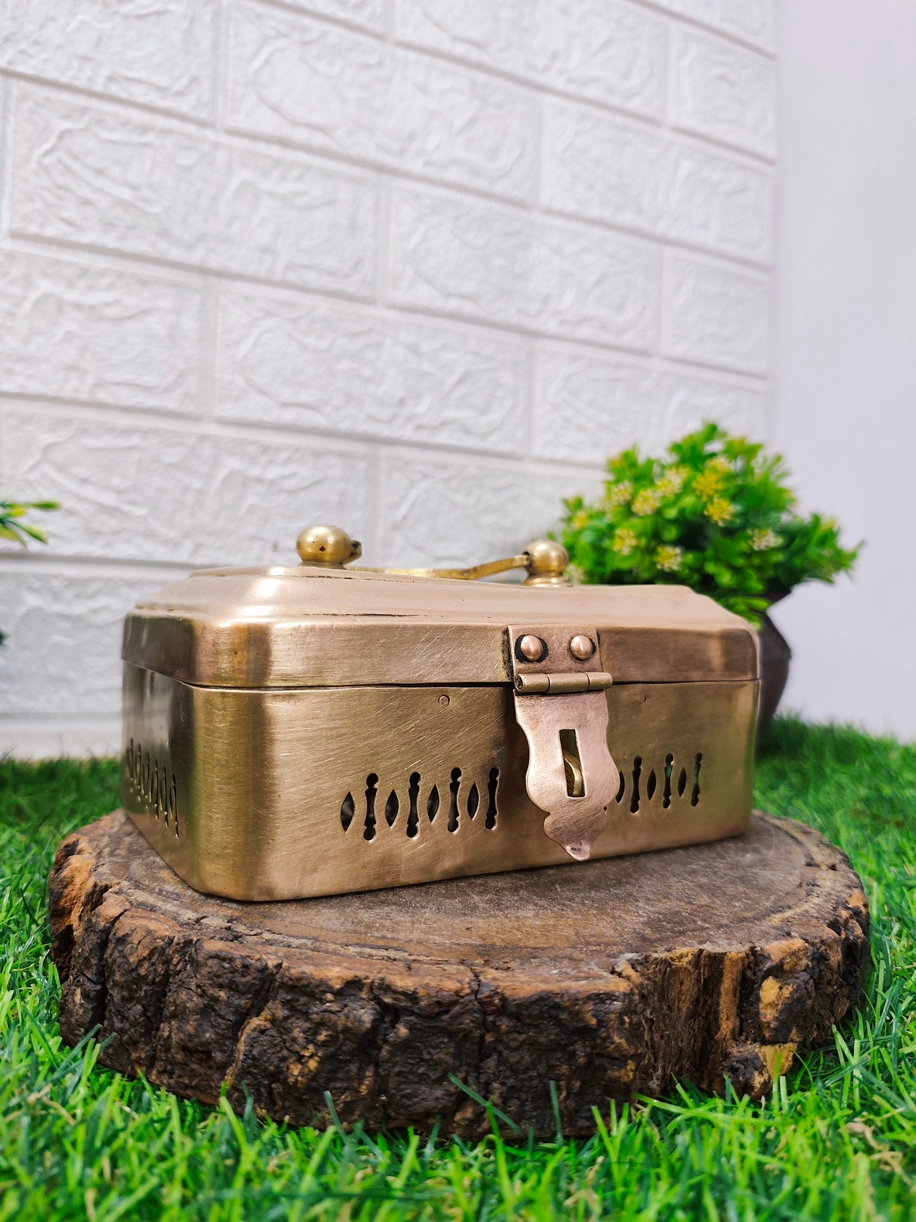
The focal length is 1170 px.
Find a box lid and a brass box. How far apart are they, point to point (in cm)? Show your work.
Box lid: at (420, 626), depth ≈ 35.4 cm
Brass box: at (429, 727), depth ≈ 35.5 cm
Offset in the image plane ≈ 3.1 cm
Depth offset = 35.5 - 35.4 = 0.1 cm
Straight-line distance = √(offset in the image plane² + depth offset²) = √(3.1² + 0.1²) = 3.1 cm
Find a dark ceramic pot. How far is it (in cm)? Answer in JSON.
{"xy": [771, 672], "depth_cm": 66.5}
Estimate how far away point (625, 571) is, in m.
0.666
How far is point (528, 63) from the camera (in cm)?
74.0
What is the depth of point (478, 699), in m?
0.362
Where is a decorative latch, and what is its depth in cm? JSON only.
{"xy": [565, 730], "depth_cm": 37.0}
